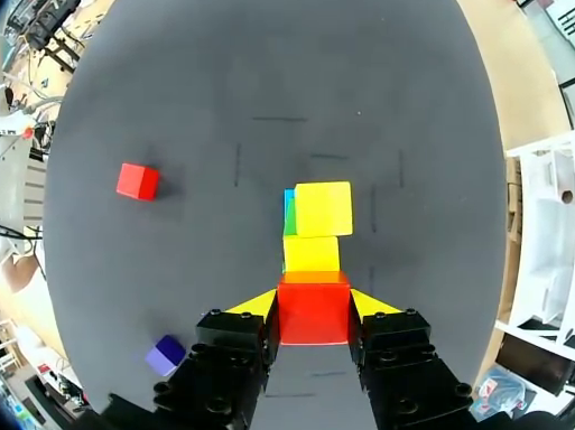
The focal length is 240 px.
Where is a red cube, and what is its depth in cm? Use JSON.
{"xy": [137, 180], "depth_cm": 16.3}
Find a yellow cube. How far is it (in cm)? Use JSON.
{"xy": [323, 204], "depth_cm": 12.9}
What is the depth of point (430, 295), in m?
0.228
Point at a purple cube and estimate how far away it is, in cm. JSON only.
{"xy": [166, 354], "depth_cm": 16.0}
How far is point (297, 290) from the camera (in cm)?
9.9
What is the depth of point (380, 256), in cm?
22.2
